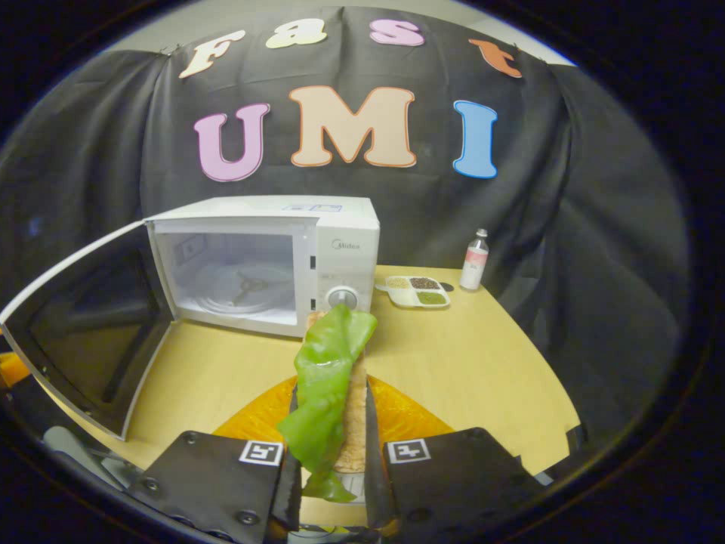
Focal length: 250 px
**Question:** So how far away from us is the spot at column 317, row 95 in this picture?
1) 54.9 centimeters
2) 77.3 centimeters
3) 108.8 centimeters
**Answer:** 1

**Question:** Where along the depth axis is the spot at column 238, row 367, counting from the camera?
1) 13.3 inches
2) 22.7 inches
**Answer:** 1

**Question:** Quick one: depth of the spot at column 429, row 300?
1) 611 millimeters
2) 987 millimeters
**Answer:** 1

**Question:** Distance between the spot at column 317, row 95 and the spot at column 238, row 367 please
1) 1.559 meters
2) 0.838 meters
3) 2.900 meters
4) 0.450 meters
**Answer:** 2

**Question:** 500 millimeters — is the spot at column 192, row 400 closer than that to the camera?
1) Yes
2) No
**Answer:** 1

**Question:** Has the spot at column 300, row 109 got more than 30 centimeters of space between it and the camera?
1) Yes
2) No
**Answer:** 1

